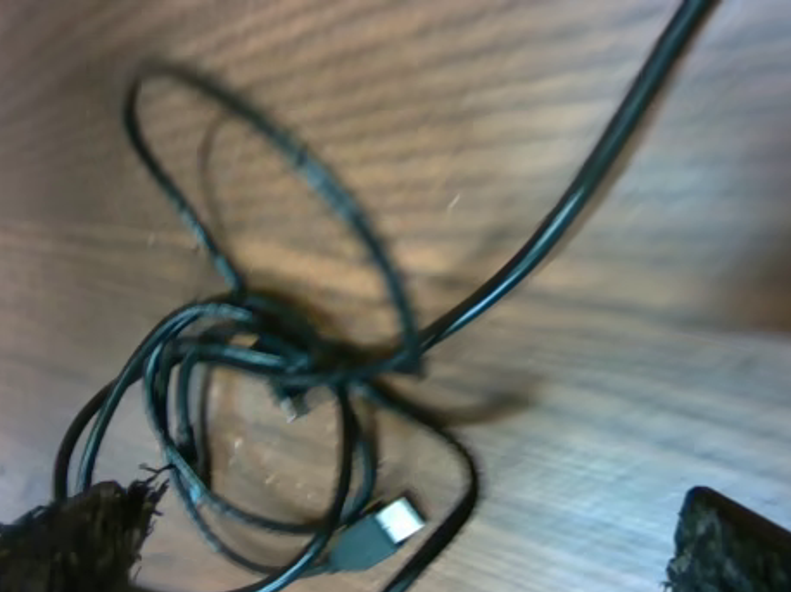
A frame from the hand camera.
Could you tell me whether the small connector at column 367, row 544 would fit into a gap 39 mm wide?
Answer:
yes
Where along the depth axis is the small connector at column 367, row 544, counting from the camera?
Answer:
roughly 19.7 cm
